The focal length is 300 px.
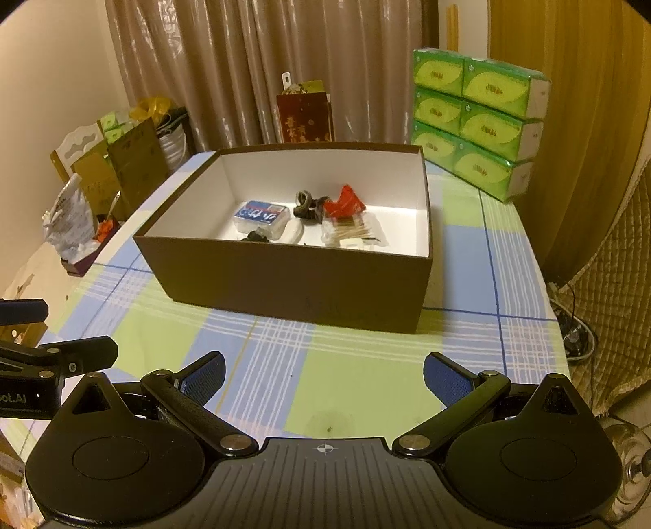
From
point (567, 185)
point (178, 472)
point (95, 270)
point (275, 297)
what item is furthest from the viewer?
point (567, 185)

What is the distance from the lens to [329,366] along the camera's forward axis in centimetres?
31.4

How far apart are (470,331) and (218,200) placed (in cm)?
44.4

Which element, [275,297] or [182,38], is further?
[182,38]

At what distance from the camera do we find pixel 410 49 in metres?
1.063

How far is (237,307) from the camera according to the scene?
36.8 centimetres

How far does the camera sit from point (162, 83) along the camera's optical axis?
1349 mm

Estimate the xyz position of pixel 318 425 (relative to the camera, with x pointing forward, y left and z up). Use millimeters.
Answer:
(267, 5, -134)

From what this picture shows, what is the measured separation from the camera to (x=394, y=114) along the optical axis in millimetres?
1342

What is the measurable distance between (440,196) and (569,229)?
0.536 m

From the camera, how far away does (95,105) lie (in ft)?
4.117

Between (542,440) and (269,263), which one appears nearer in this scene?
(542,440)

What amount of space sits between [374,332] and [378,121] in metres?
1.402

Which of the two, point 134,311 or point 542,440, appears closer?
point 542,440

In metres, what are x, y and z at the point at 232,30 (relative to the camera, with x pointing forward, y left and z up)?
(1.052, 0.446, 1.226)

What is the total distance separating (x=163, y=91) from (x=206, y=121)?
38.7cm

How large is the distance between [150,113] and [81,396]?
175.0 centimetres

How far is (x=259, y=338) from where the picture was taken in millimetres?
347

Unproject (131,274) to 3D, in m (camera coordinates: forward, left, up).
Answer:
(0.455, 0.334, 0.016)

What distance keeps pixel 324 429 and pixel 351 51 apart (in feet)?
5.024

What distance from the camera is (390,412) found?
0.271 meters

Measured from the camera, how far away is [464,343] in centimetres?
31.4

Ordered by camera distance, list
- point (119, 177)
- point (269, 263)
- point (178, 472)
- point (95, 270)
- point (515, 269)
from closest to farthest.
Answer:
1. point (178, 472)
2. point (269, 263)
3. point (515, 269)
4. point (95, 270)
5. point (119, 177)
